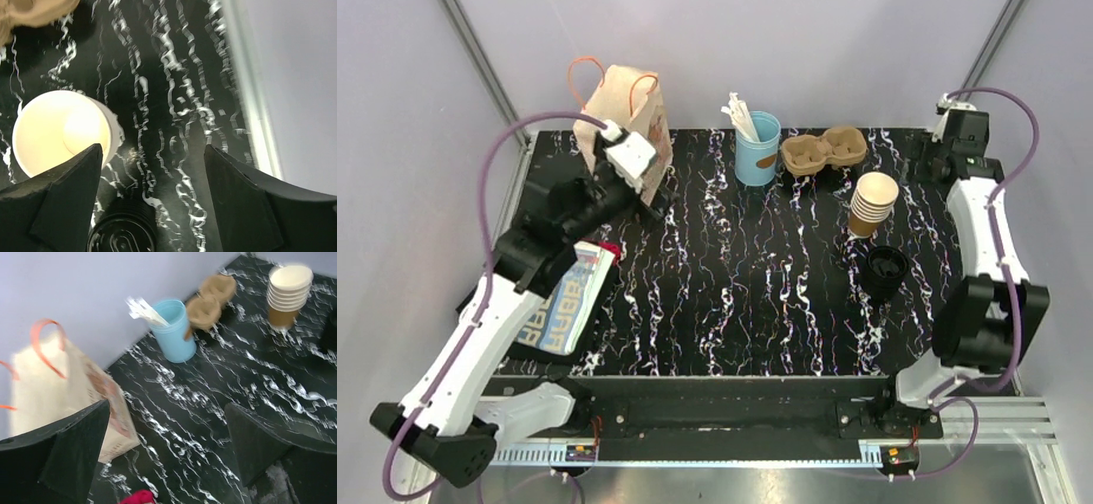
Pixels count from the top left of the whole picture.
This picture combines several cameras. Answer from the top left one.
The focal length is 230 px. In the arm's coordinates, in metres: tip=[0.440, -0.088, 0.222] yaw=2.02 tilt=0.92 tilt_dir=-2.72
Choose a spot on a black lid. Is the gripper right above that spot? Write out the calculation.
Black lid: at (122, 234)
Going straight down, the gripper lands at: (149, 138)
Offset right in the picture ≈ -0.036 m
Offset up in the picture ≈ -0.118 m
Picture right, in the arm's axes = (cos(yaw), sin(yaw)) = (cos(2.02), sin(2.02)) = (-0.434, 0.901)
Picture up, in the arm's axes = (-sin(yaw), cos(yaw)) = (-0.901, -0.434)
Move = offset right · picture right + offset up · picture up = -0.036 · (-0.434, 0.901) + (-0.118) · (-0.901, -0.434) = (0.122, 0.019) m
New position = tip + move = (0.440, -0.088) + (0.122, 0.019) = (0.562, -0.069) m
Length of the move = √(0.122² + 0.019²) = 0.123 m
Lined up (within 0.02 m)? 0.123 ≥ 0.02, so no
